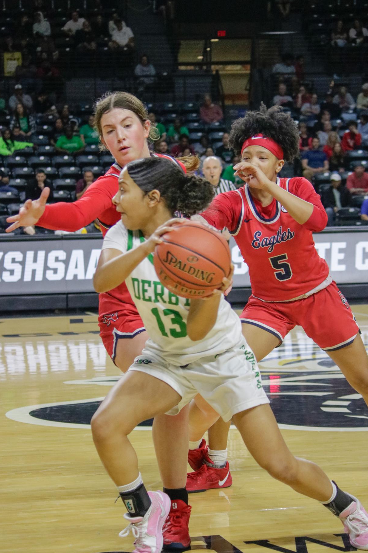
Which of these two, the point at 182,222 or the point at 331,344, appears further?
the point at 331,344

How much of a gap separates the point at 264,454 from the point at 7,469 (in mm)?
1818

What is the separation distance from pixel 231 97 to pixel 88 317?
11.1m

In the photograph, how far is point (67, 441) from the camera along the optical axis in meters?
4.47

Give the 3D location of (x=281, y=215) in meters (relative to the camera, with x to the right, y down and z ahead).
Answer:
(0.47, -0.30, 3.62)

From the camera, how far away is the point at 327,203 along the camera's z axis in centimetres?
1281

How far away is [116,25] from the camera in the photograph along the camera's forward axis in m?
17.2

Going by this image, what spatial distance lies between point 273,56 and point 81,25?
15.0ft

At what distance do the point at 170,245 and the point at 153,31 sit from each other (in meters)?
17.5

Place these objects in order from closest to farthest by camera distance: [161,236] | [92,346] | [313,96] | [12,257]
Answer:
1. [161,236]
2. [92,346]
3. [12,257]
4. [313,96]

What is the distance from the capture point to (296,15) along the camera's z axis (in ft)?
62.2

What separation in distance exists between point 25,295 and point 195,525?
7656 millimetres

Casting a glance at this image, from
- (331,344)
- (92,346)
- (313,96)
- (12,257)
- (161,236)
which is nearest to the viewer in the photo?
(161,236)

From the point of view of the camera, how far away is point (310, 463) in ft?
9.27

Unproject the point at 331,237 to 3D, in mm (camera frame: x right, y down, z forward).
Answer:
(2153, -572, 10860)

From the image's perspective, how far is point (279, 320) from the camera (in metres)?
3.68

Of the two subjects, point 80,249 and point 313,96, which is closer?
point 80,249

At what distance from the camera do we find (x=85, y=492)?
360 cm

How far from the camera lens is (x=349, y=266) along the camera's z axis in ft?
36.1

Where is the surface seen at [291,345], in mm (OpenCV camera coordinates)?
(1145, 734, 7961)

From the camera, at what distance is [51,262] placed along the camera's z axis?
34.2ft

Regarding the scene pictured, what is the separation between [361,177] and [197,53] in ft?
23.0
